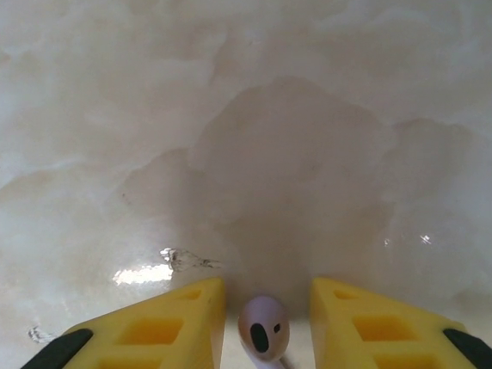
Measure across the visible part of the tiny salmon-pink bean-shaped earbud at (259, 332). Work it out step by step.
Physical size ≈ 1.3 cm
Edges: (239, 332), (289, 332)
Size in pixels = 289 - 239 = 50 px
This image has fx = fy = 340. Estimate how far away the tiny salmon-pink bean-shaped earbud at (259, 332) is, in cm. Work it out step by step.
Distance = focal length * physical size / size in pixels = 340 * 1.3 / 50 = 8.8 cm
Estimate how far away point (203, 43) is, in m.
0.079
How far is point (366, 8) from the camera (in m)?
0.075
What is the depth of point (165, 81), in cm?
8.1
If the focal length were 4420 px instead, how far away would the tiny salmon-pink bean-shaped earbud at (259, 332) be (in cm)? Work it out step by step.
Distance = focal length * physical size / size in pixels = 4420 * 1.3 / 50 = 114.9 cm
